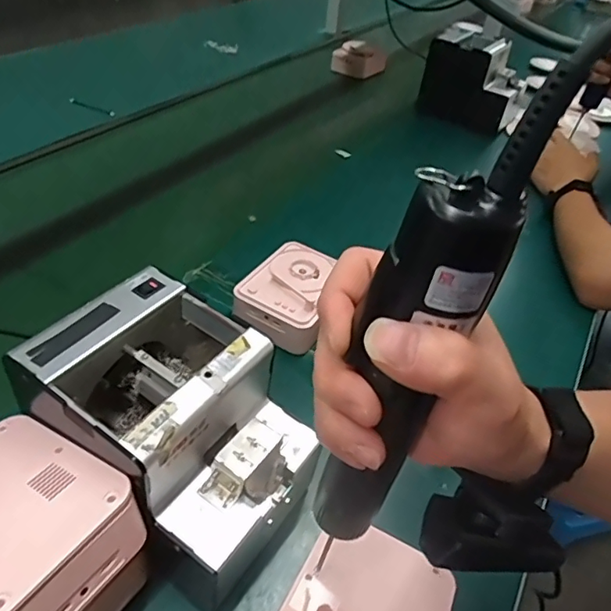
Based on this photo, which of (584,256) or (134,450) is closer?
(134,450)

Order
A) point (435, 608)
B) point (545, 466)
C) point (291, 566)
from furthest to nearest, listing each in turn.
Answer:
point (291, 566) → point (435, 608) → point (545, 466)

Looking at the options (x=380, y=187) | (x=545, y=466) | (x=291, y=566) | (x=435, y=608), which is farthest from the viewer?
(x=380, y=187)

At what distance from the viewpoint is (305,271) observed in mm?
591

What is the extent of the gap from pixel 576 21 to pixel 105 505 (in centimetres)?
259.8

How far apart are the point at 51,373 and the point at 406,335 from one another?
241mm

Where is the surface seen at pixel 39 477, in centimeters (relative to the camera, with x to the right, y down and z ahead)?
(-15.8, 10.2, 31.1)

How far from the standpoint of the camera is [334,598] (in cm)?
34.0

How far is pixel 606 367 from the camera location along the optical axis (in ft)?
2.876

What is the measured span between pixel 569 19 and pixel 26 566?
2655mm

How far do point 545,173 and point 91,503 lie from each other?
92.3 cm

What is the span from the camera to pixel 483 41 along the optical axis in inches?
42.39

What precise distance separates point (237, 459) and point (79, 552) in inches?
4.14

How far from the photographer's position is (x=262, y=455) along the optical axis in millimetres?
351

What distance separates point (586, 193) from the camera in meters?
0.771

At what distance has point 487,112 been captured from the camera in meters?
1.015

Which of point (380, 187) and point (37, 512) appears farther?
point (380, 187)

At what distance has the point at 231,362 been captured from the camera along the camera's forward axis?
0.348 meters

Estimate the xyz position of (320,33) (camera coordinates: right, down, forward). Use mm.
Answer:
(44, -779, 1502)

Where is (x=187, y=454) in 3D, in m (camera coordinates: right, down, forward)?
(-0.082, 0.103, 0.362)

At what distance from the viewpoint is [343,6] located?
1.442 meters

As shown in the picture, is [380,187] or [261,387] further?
[380,187]
